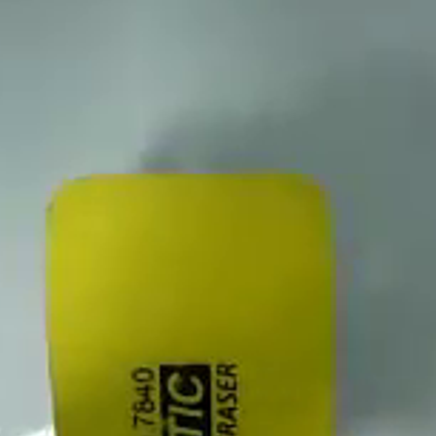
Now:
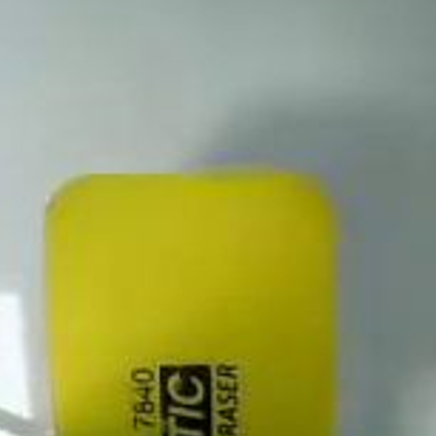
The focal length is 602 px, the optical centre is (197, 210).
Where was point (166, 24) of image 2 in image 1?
out of view
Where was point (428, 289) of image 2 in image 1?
out of view
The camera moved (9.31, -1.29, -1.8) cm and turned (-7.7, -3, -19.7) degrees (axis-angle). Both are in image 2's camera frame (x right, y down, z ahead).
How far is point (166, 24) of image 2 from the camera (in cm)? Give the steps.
Same point in image 1: out of view, so can't triangulate
Depth ≈ 16.4 cm
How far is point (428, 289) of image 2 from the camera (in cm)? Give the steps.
Same point in image 1: out of view, so can't triangulate
Depth ≈ 16.2 cm
